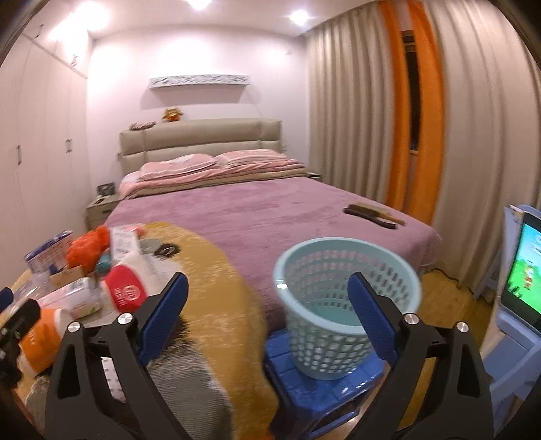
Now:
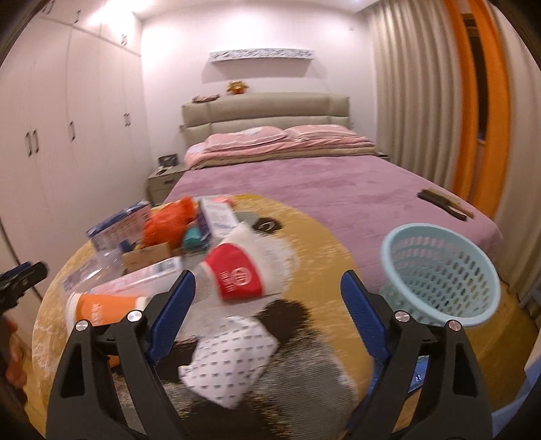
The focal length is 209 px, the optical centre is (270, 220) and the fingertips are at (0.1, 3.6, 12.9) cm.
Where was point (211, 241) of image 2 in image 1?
[112, 264]
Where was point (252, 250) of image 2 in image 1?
[140, 270]
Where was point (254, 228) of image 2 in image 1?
[155, 253]
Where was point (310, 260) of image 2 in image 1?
[196, 279]
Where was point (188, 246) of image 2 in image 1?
[101, 270]
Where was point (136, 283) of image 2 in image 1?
[57, 299]
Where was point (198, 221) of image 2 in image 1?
[109, 248]
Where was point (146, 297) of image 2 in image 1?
[61, 309]
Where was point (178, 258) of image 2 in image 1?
[86, 278]
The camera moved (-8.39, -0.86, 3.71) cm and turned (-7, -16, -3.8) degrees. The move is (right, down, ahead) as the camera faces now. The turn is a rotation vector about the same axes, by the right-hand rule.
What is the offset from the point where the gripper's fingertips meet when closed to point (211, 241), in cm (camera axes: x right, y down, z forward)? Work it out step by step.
Match in image 1: (112, 264)
Lens distortion: too large to triangulate
Depth ≈ 26.3 cm
Right of the camera ≈ -7.7 cm
Down from the camera ≈ 2.8 cm
From the fingertips = (right, down, depth) − fingertips = (-7.7, 2.8, 26.3) − (0.1, 3.6, 12.9) = (-7.8, -0.8, 13.4) cm
Would closing now pinch that exact spot? no
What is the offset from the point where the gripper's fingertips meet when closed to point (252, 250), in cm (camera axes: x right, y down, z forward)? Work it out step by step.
Match in image 1: (140, 270)
Lens distortion: too large to triangulate
Depth ≈ 25.3 cm
Right of the camera = (x − centre x) × depth ÷ focal length = (252 − 270) × 25.3 ÷ 209 = -2.2 cm
Down from the camera = (y − centre y) × depth ÷ focal length = (250 − 220) × 25.3 ÷ 209 = 3.6 cm
From the fingertips = (right, down, depth) − fingertips = (-2.2, 3.6, 25.3) − (0.1, 3.6, 12.9) = (-2.3, 0.0, 12.4) cm
Would closing now pinch that exact spot? no
